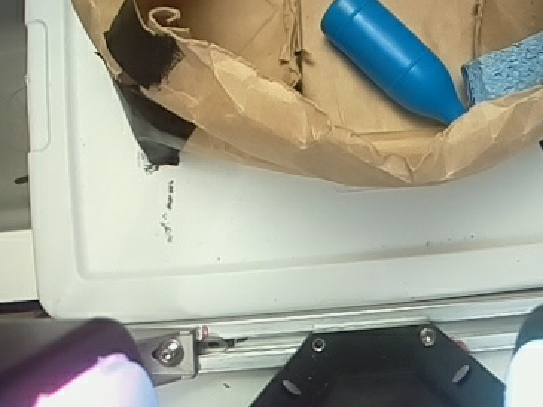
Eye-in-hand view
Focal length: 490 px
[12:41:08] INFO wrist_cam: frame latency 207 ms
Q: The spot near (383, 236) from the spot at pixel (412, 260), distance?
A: 0.9 inches
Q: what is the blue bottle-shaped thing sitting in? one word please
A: bag
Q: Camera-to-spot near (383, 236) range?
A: 11.4 inches
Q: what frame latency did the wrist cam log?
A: the wrist cam logged a frame latency of 207 ms.
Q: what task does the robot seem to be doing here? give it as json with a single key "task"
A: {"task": "putting items into or taking them out of a brown paper bag"}
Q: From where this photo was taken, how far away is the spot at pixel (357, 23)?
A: 10.3 inches
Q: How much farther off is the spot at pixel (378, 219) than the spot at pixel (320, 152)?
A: 4.6 inches
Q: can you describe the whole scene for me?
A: an open brown paper bag with a rolled, crumpled rim sits on a white plastic surface, holding a smooth blue bottle-shaped object and a rough blue sponge-like block. there's a black patch on the left side of the bag and some small dark marks on the white plastic. a metal rail and dark gripper parts show along the bottom of the view.
